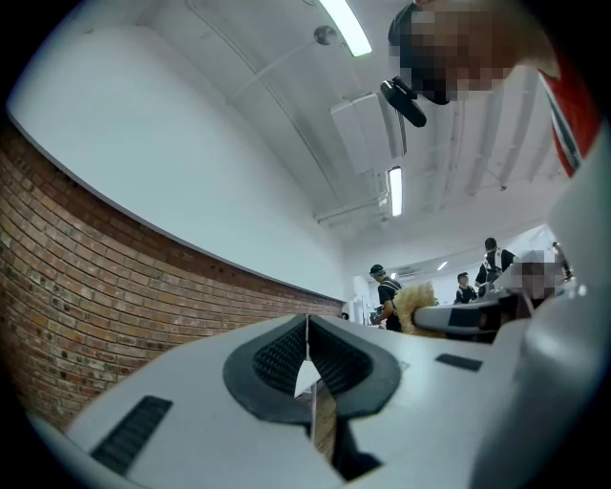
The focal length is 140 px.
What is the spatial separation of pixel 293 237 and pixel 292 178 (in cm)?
110.1

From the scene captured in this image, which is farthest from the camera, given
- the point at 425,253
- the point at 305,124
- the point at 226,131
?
the point at 425,253

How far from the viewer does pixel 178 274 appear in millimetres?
750

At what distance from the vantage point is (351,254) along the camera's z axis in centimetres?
401.7

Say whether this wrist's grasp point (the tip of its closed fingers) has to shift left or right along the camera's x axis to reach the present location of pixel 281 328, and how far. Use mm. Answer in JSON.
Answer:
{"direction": "left", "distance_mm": 23}

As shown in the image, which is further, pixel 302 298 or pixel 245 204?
pixel 302 298

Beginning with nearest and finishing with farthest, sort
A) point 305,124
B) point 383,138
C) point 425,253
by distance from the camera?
1. point 383,138
2. point 305,124
3. point 425,253

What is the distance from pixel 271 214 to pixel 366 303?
4.307 metres

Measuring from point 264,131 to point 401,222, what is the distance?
391.9 cm

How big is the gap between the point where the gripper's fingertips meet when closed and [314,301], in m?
2.375

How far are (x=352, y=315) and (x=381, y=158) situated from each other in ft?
11.848

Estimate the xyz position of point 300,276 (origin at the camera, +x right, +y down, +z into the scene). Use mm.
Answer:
(-73, 410, 1826)

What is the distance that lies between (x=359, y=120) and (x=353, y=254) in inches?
130.20

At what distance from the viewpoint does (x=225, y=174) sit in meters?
1.093

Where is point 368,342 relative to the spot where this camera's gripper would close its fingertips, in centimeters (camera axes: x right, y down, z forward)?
(2.2, -0.7, -5.2)

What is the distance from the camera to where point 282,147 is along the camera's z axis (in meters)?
1.866

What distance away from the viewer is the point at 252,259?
1.200m

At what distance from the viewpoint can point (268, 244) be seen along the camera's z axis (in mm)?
1439

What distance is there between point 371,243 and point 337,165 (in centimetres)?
241.6

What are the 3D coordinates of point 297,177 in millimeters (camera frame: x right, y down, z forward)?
(-147, -1169, 2353)

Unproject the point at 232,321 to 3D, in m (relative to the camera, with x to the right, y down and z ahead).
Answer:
(-0.592, 0.620, 1.011)

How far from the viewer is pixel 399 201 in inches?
92.17

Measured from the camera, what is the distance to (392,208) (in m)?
2.542

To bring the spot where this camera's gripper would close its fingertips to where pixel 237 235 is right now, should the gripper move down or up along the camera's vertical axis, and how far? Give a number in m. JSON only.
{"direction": "up", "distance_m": 0.129}

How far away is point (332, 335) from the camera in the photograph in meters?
0.074

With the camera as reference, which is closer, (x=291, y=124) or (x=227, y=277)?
(x=227, y=277)

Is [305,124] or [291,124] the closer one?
[291,124]
